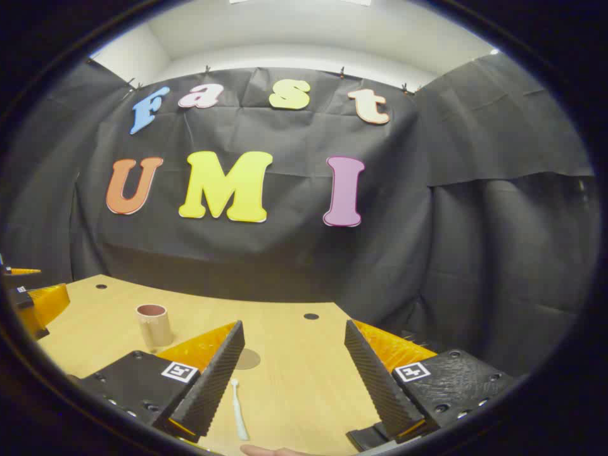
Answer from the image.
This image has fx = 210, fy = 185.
- the surface at (330, 81) to the surface at (350, 182) dist: 723mm
- the surface at (414, 156) depth from viewpoint: 777mm
- the surface at (330, 81) camera distance: 833mm
- Euclidean the surface at (435, 269)–the surface at (447, 247): 113mm
- camera range to the surface at (435, 269): 681mm
